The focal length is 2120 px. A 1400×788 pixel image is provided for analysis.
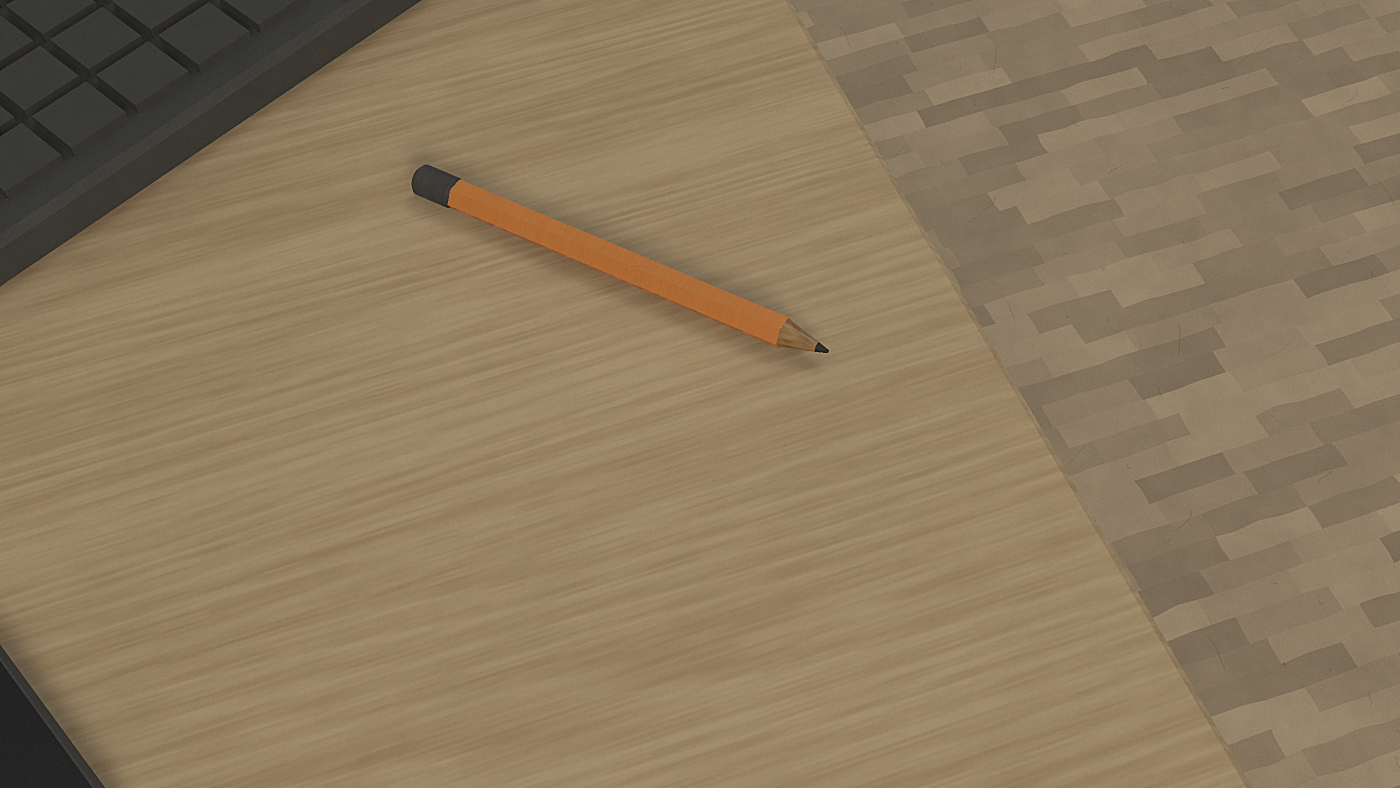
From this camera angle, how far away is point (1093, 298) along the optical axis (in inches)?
50.06

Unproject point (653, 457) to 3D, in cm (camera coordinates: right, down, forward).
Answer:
(-1.0, 1.4, 46.0)

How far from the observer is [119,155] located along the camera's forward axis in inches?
19.82

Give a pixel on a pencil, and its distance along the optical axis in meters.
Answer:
(612, 260), 0.487 meters

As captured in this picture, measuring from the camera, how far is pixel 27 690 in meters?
0.421

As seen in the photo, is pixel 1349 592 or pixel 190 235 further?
pixel 1349 592

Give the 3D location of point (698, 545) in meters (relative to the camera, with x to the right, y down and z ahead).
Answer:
(0.000, 0.032, 0.446)

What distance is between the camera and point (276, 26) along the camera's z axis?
1.737 feet

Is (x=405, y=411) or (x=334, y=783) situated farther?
(x=405, y=411)

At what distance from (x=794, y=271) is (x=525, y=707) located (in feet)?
0.418

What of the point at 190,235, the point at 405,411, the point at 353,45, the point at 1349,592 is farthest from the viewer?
the point at 1349,592

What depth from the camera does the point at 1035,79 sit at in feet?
4.556

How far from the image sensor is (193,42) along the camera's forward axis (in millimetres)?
522

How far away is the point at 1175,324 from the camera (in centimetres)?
125.7

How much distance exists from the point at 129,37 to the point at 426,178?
87 millimetres

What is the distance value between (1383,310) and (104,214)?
0.929 m

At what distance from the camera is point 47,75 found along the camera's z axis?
0.517m
